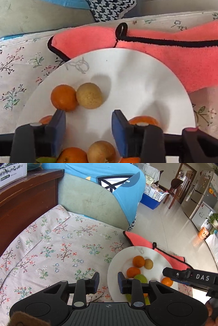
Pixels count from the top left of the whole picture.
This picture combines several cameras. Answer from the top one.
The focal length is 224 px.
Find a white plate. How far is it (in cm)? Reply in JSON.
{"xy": [134, 77], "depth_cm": 22.9}
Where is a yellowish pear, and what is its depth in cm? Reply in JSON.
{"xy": [88, 95], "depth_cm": 22.5}
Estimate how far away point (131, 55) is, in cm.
23.8
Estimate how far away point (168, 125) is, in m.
0.183
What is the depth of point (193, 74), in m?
0.188
